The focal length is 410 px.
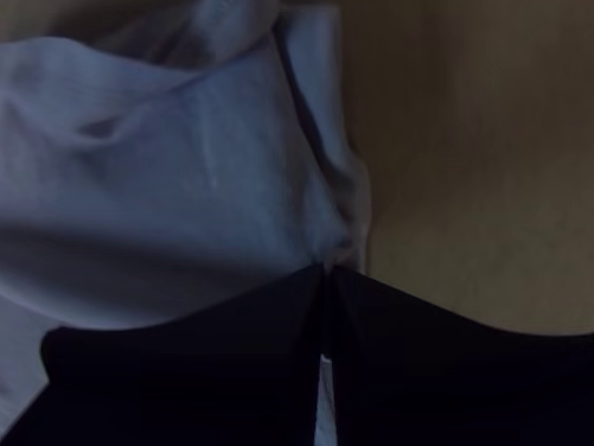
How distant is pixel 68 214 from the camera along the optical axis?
15.2cm

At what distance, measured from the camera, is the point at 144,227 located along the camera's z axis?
14.9 cm

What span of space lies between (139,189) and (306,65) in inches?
3.03

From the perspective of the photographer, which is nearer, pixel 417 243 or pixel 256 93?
pixel 256 93

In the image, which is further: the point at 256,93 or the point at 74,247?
the point at 74,247

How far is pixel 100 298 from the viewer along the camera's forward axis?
148mm

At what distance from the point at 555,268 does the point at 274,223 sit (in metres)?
0.119

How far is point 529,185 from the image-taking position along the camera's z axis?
14.7cm

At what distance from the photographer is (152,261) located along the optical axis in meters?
0.150

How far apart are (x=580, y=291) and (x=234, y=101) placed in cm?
16.4

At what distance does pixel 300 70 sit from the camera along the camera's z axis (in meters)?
0.128

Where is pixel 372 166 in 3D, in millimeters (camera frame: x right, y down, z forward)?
(29, -21, 152)

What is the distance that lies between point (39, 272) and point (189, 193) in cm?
8.0

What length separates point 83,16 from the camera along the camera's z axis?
159 mm

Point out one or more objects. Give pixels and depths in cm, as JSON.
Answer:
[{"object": "t-shirt", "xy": [140, 184], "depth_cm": 14.7}]

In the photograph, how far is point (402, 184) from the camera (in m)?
0.152

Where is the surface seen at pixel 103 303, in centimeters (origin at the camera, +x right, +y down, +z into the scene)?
(-7.7, 3.4, 14.8)
